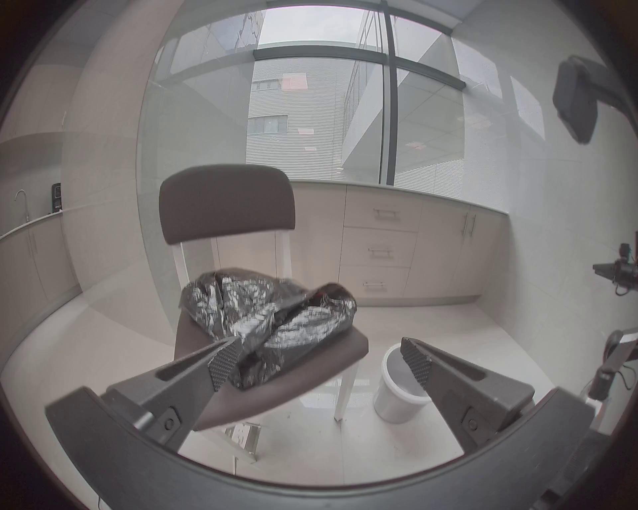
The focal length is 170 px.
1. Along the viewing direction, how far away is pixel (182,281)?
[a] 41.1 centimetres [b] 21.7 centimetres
[a]
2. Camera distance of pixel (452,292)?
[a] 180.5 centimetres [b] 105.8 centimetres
[b]
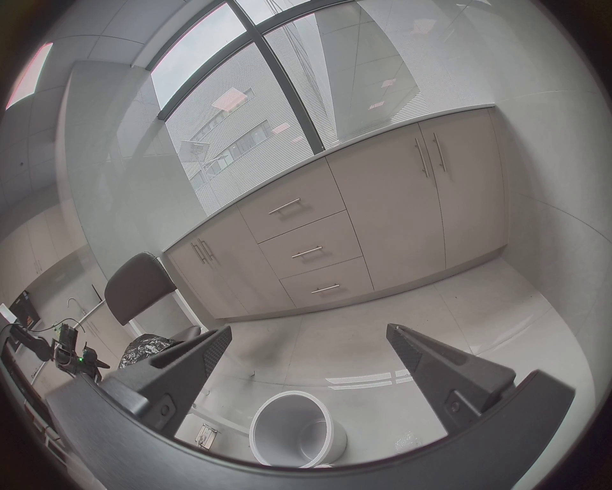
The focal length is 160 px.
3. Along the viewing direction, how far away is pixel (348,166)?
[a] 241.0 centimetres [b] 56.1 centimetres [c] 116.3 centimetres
[b]
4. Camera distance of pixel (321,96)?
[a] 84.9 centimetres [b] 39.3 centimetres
[a]
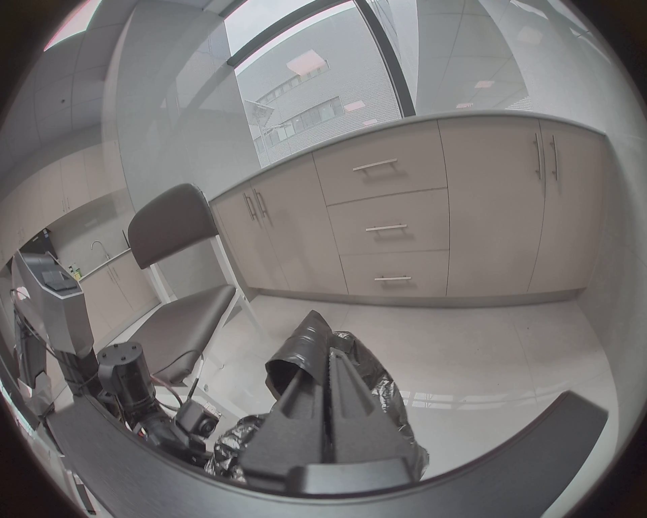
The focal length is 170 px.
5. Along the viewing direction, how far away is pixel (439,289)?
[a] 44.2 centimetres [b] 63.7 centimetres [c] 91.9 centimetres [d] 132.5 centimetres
[b]
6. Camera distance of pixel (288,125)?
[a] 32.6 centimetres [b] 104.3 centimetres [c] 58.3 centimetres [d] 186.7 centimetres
[b]
